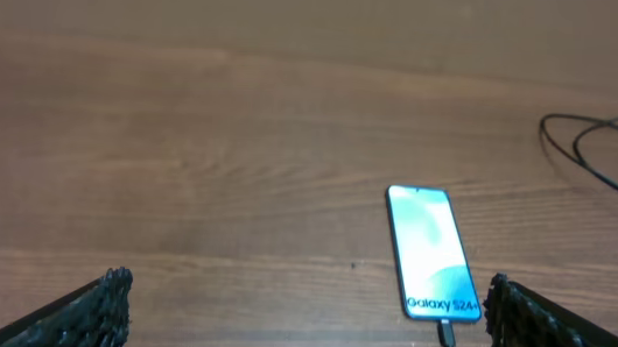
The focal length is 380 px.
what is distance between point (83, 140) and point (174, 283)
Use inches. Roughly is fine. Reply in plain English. I'd say 9 inches.
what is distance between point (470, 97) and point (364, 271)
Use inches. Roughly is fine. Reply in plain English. I'd say 15 inches.
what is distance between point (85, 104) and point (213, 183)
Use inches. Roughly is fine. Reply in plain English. I'd say 8 inches.
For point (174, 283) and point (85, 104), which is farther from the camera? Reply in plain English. The more distant is point (85, 104).
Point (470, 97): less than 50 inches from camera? yes
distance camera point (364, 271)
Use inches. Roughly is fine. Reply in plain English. It's about 15 inches away.
